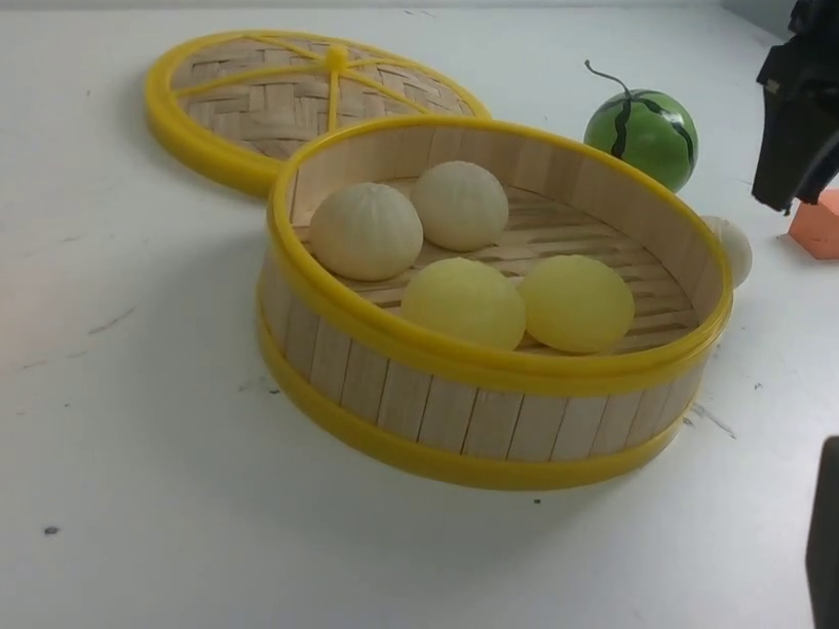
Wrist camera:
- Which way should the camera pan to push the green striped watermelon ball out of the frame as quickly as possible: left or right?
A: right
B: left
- B
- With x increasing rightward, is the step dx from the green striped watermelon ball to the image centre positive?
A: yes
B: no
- B
